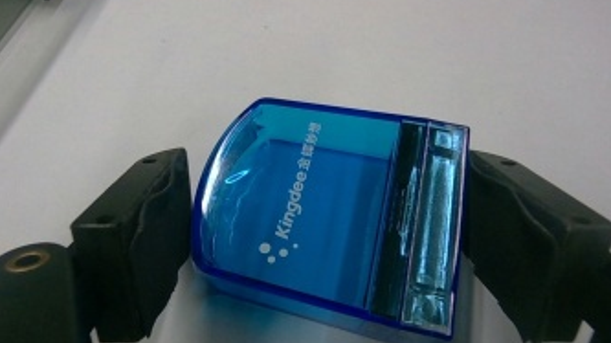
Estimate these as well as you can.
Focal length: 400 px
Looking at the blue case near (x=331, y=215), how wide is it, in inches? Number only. 2.2
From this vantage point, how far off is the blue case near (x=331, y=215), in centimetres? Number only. 8.9
